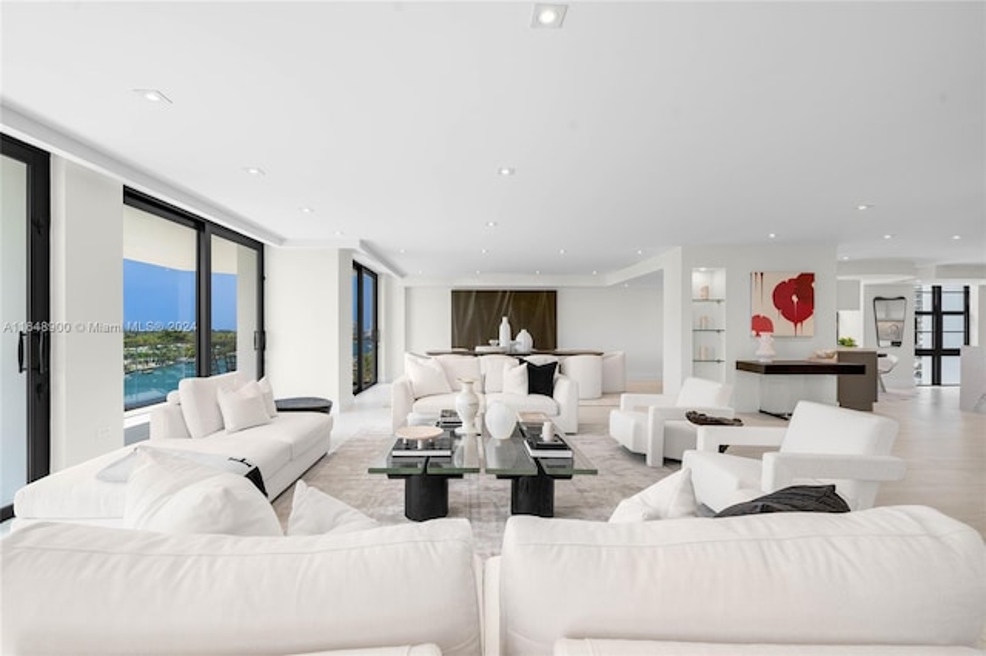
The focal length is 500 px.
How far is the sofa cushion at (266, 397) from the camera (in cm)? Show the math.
Opposite edges: (261, 378), (274, 416)
Actual size: about 35.5 cm
Apparent size = sqrt((274 - 261)^2 + (416 - 378)^2) = 40 px
Distance = focal length * actual size / apparent size = 500 * 35.5 / 40 = 443.8 cm
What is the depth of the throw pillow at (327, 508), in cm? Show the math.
Opposite edges: (296, 482), (379, 526)
Actual size: about 24.1 cm
Apparent size = sqrt((379 - 296)^2 + (526 - 482)^2) = 94 px
Distance = focal length * actual size / apparent size = 500 * 24.1 / 94 = 128.2 cm
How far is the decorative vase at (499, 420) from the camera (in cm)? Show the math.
Opposite edges: (500, 400), (500, 440)
Actual size: about 28.5 cm
Apparent size = 440 - 400 = 40 px
Distance = focal length * actual size / apparent size = 500 * 28.5 / 40 = 356.2 cm
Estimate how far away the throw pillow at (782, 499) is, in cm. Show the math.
Opposite edges: (715, 513), (850, 509)
Actual size: about 34.7 cm
Apparent size = sqrt((850 - 715)^2 + (513 - 509)^2) = 135 px
Distance = focal length * actual size / apparent size = 500 * 34.7 / 135 = 128.5 cm
